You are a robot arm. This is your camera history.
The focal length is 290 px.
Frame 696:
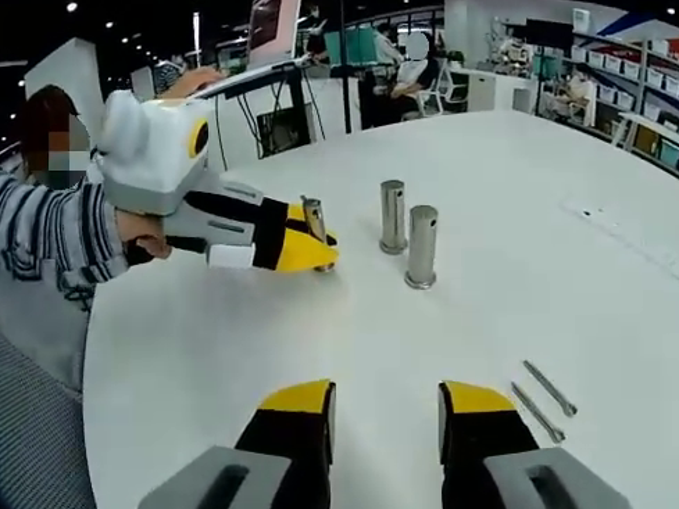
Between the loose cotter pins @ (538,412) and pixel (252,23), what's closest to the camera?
loose cotter pins @ (538,412)
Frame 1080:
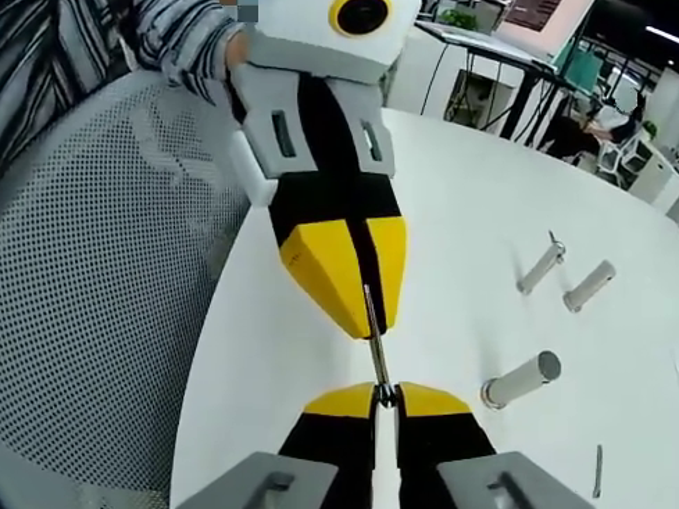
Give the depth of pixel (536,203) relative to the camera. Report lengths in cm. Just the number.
33.9
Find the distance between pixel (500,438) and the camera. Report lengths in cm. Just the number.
15.4
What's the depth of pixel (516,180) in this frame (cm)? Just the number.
36.7
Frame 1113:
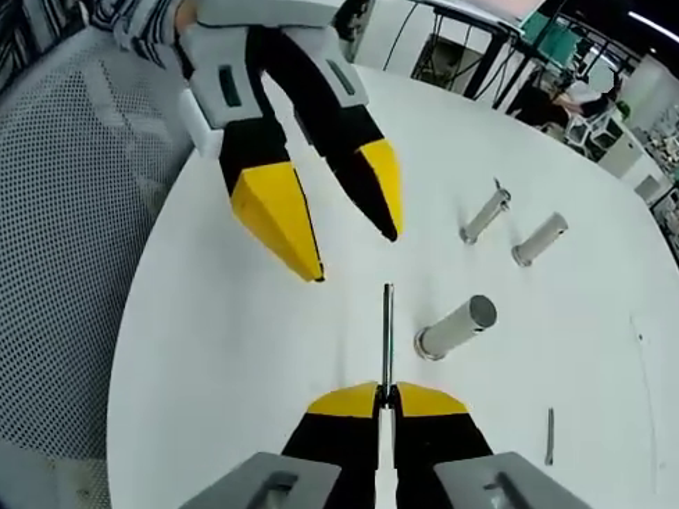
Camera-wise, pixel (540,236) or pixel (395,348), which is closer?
pixel (395,348)
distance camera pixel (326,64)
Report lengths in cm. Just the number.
12.9
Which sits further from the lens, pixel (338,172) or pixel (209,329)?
pixel (209,329)
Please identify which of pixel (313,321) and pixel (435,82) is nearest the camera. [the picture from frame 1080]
pixel (313,321)
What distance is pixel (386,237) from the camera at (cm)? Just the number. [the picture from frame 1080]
11.8
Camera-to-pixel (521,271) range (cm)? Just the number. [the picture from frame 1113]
24.8
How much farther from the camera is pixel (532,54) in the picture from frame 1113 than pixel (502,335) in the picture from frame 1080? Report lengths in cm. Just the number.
89.9
